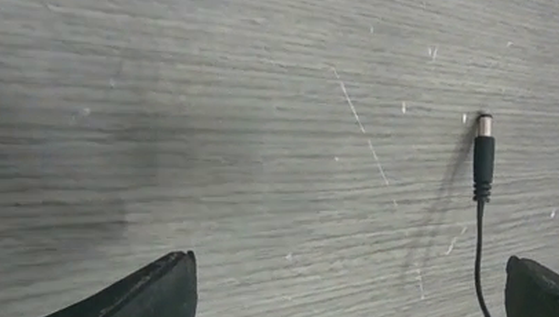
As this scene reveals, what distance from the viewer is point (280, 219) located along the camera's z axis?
191mm

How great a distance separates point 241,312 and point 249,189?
0.134 ft

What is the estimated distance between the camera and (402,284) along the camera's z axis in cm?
23.1

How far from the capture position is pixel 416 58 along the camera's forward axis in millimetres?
208

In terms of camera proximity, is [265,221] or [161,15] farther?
[265,221]

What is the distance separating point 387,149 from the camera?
0.689 ft

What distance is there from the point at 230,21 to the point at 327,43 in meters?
0.03

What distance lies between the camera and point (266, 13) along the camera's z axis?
0.17 metres

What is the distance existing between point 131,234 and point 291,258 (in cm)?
5.5

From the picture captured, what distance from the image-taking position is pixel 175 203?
0.17 meters

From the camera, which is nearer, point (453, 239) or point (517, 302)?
point (517, 302)

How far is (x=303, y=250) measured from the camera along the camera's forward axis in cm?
19.9

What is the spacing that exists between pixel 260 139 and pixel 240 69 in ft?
0.07

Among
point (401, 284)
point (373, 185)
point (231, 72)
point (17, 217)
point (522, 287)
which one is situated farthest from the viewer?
point (401, 284)

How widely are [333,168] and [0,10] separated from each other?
0.343 ft

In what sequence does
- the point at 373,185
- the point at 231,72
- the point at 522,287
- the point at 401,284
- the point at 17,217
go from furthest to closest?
the point at 401,284, the point at 373,185, the point at 231,72, the point at 17,217, the point at 522,287

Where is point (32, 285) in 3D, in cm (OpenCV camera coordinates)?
(-6.0, 3.2, 15.4)

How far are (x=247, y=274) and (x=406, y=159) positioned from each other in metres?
0.07

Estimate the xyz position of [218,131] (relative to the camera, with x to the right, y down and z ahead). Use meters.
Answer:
(-0.017, -0.007, 0.172)

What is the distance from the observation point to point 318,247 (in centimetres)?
20.3

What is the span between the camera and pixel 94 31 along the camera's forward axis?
0.488 feet

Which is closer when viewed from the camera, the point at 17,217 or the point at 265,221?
the point at 17,217

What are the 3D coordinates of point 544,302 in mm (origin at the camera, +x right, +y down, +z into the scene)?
(52, 28, 110)
